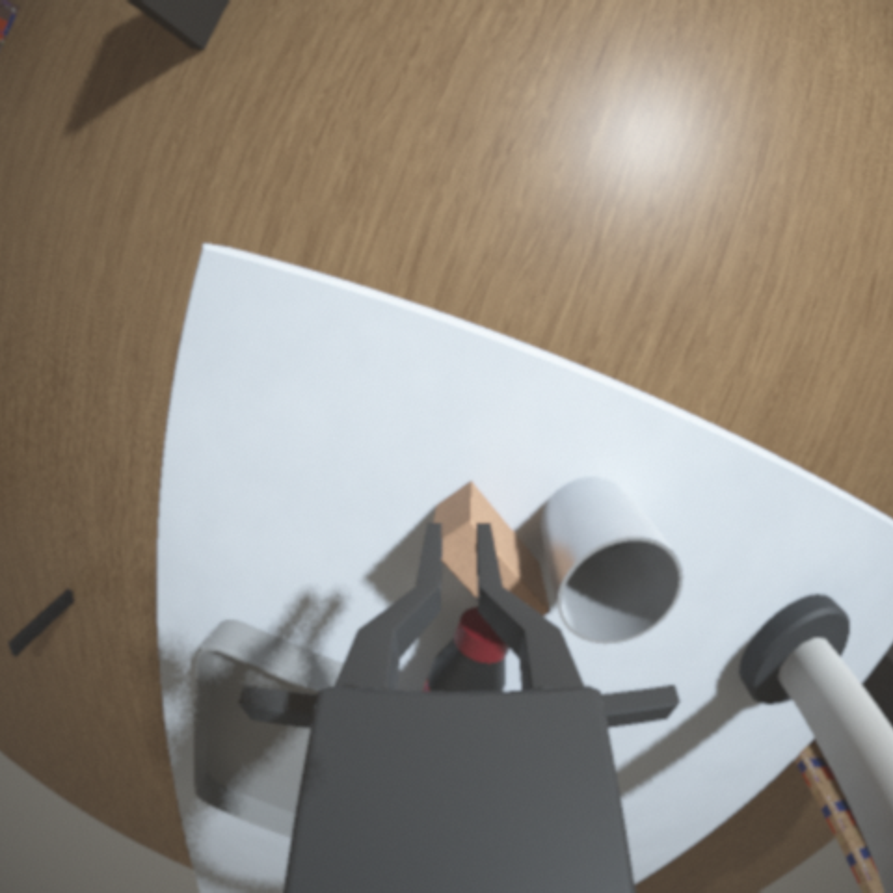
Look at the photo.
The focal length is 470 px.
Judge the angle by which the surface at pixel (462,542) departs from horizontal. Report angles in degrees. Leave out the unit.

1

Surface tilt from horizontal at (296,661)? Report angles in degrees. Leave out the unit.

90

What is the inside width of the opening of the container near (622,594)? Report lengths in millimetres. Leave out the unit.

49

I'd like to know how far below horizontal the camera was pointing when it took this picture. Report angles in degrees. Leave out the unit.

72

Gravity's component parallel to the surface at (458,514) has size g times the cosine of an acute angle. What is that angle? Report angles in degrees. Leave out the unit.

0

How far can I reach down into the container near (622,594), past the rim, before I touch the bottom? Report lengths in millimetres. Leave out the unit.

63

